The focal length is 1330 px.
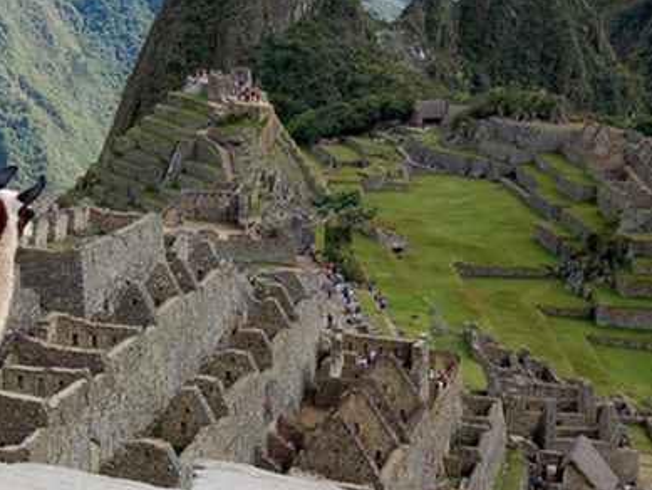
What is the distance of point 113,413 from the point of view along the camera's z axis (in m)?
14.3

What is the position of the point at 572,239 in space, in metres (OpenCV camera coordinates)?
(8.91, -0.21, 48.95)

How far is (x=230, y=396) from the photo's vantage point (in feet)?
54.4

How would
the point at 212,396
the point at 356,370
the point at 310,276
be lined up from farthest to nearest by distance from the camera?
the point at 310,276, the point at 356,370, the point at 212,396

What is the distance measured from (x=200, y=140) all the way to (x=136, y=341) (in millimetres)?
30334

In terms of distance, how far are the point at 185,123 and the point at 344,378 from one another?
29.1 m

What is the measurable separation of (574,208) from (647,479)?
26278mm

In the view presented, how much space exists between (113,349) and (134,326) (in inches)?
55.8

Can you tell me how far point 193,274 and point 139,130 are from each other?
99.8 ft

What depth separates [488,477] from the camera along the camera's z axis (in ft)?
75.4

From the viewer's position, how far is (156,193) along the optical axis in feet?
127

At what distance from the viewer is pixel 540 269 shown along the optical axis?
46.6 metres

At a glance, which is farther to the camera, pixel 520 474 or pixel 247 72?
pixel 247 72

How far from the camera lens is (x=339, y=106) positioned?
75.5 meters

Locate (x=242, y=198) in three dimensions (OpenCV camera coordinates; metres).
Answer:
(-2.14, -1.18, 33.78)

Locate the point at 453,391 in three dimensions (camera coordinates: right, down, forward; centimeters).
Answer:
(223, 258, 2356)

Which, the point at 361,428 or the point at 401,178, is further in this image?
the point at 401,178

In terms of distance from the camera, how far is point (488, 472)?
23.1 metres

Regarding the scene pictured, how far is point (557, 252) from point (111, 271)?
32407mm

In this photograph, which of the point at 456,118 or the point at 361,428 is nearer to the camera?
the point at 361,428

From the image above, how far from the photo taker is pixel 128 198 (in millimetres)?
38635

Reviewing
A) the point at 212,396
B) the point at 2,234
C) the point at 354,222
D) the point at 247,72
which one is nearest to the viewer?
the point at 2,234

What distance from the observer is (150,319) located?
1655 centimetres
